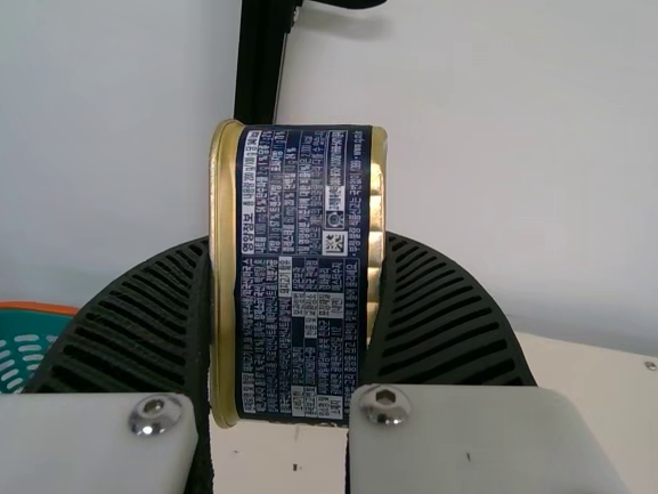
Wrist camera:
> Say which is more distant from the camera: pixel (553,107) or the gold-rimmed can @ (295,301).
pixel (553,107)
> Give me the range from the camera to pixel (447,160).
50.5 cm
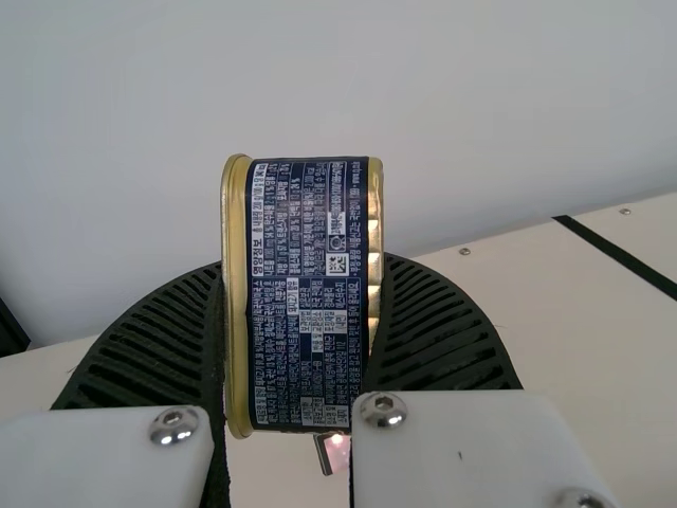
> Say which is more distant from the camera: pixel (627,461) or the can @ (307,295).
pixel (627,461)
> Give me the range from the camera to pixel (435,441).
6.1 cm
